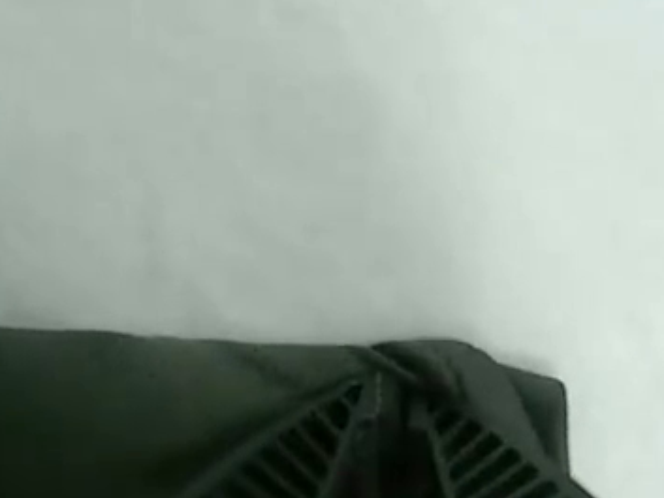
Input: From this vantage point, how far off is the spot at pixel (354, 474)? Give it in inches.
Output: Approx. 4.6 inches.
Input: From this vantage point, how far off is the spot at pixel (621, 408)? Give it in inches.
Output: Approx. 4.6 inches.
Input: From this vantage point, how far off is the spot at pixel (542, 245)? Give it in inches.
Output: Approx. 4.4 inches.
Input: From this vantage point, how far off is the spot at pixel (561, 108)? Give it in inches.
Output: Approx. 4.3 inches.
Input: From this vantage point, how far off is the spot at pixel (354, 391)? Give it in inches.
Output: Approx. 4.9 inches.
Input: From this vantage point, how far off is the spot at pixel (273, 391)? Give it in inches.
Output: Approx. 4.9 inches.
